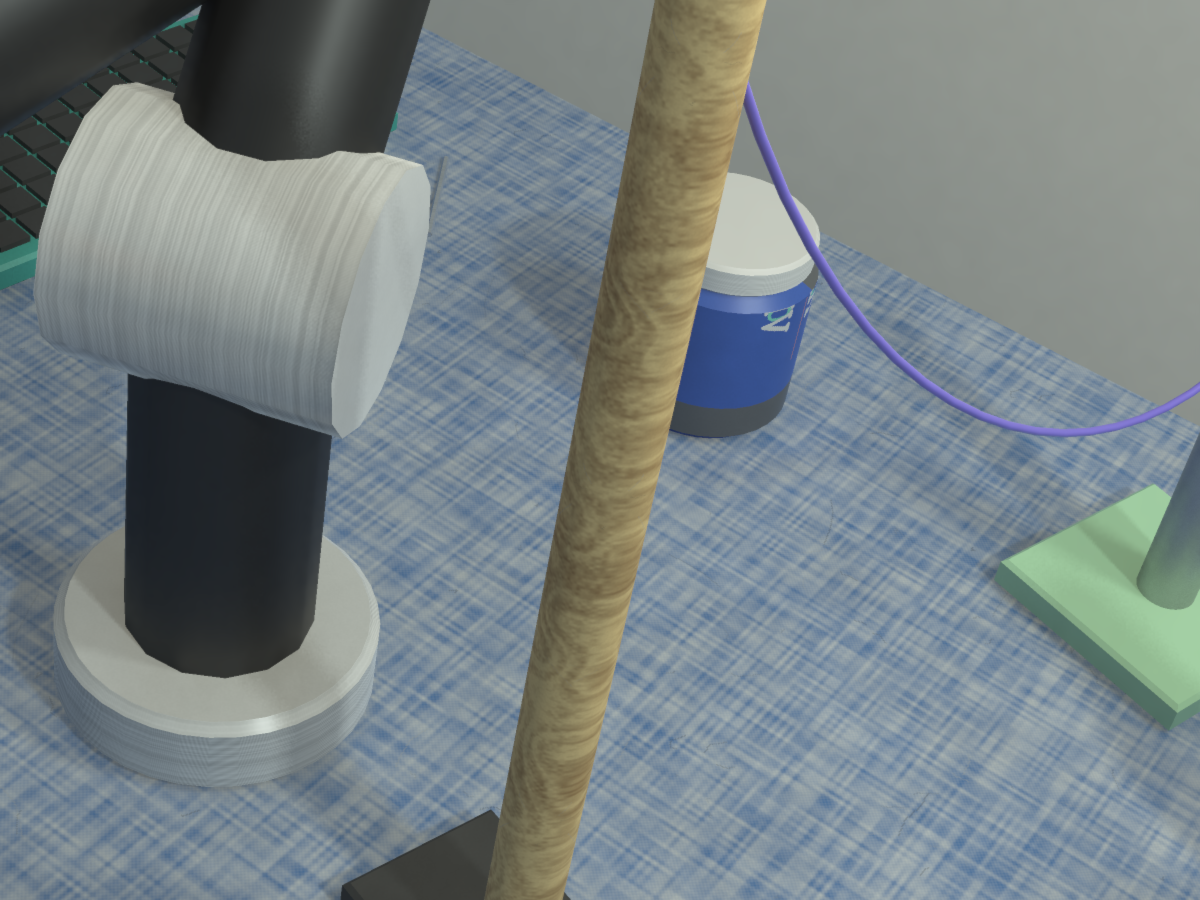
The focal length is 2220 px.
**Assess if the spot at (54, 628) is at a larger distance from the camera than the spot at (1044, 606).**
no

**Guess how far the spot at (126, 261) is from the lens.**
~688mm

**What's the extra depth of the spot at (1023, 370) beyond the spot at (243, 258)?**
~402mm

